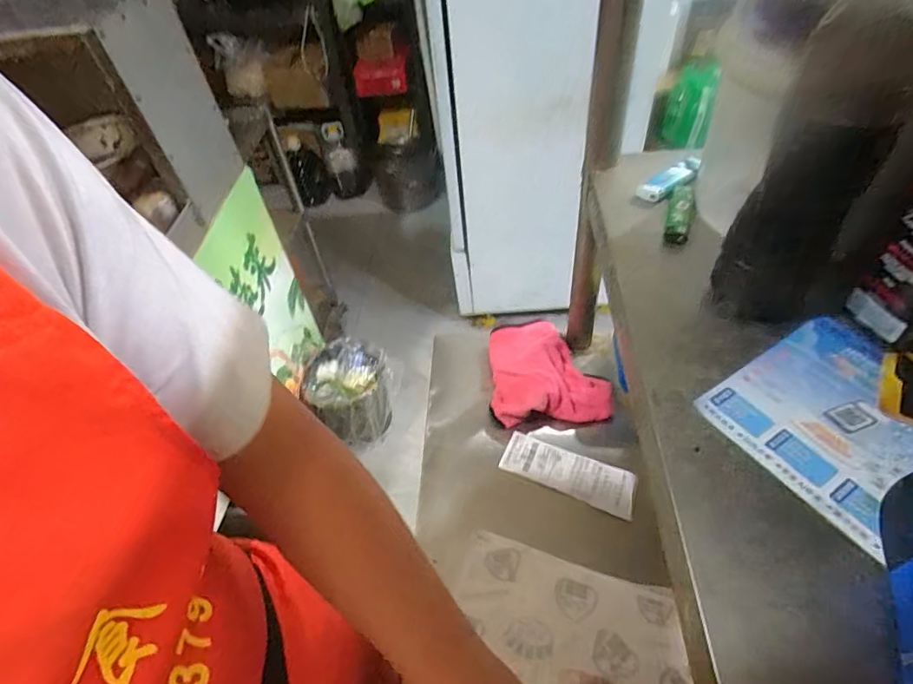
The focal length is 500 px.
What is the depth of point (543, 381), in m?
0.678
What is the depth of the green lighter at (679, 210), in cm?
45.4
